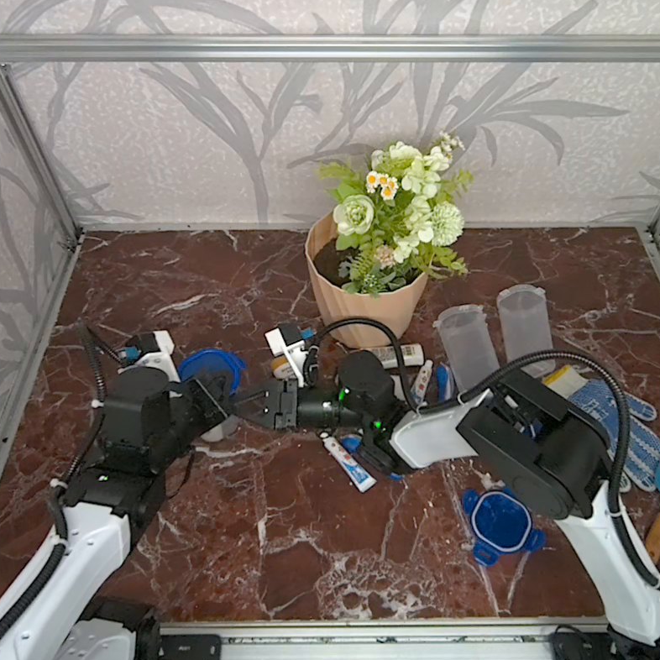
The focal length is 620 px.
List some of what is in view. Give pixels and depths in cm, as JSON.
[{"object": "green white artificial flowers", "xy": [395, 222], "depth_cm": 85.9}]
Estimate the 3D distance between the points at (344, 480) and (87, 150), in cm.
74.1
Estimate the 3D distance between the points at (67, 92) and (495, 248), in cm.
82.0
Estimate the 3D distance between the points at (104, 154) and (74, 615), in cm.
83.4
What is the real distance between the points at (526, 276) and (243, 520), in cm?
66.4
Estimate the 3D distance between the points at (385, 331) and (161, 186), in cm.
57.7
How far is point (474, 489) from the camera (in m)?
0.893
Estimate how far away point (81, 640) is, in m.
0.606
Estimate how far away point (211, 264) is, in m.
1.186
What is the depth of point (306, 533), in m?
0.862
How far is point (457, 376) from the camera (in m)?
0.990
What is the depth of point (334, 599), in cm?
80.8
